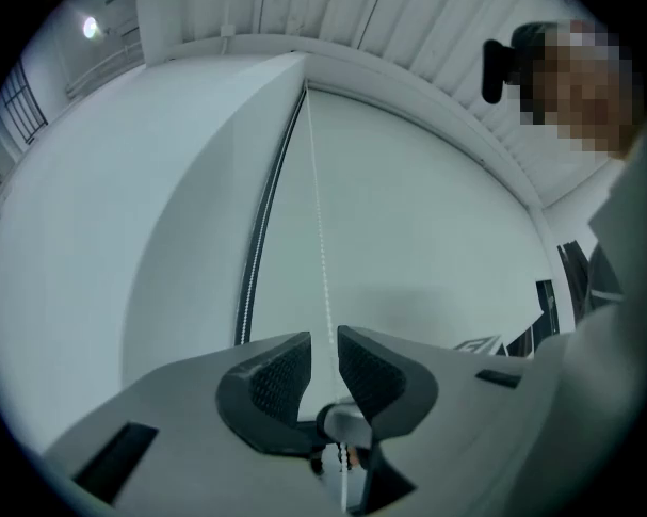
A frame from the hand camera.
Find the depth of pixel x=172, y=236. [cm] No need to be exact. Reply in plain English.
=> Roughly 9 cm.
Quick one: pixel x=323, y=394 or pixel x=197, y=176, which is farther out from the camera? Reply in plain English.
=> Pixel x=323, y=394 lies farther out.
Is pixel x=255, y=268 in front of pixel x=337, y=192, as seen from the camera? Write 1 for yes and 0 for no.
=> 1
